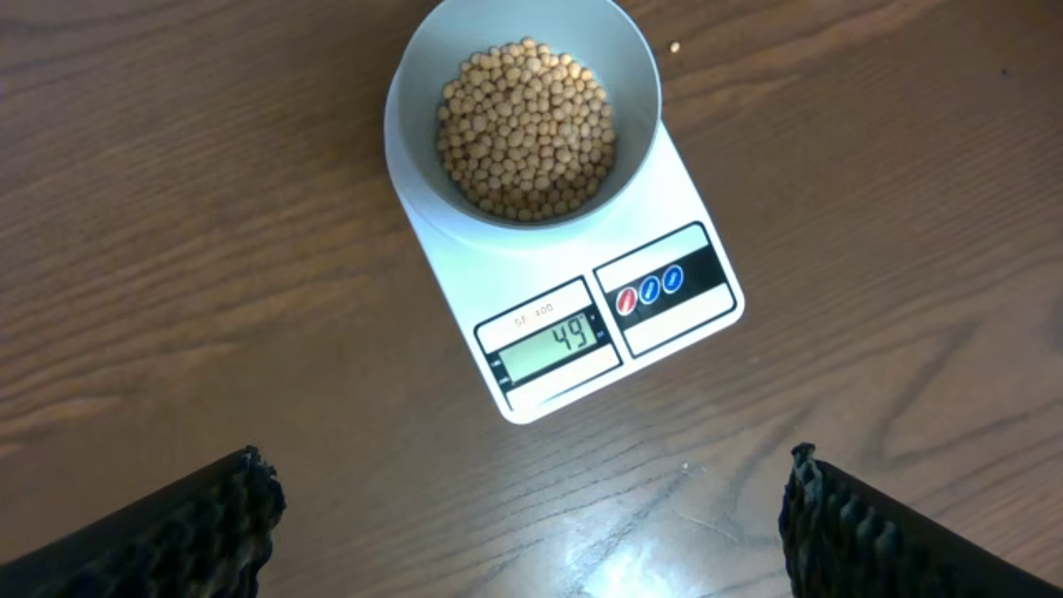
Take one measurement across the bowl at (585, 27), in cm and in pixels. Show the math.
Actual size ≈ 11.9 cm
Edge pixels: (399, 114), (660, 114)
Apparent size = 660 - 399 = 261 px
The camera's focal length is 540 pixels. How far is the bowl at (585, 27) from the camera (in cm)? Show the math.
Distance from the camera = focal length * actual size / apparent size = 540 * 11.9 / 261 = 24.6 cm
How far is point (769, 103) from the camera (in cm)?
33.0
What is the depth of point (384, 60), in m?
0.33
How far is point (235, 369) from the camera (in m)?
0.31
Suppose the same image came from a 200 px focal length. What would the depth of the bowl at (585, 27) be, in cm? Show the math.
Distance from the camera = focal length * actual size / apparent size = 200 * 11.9 / 261 = 9.1 cm
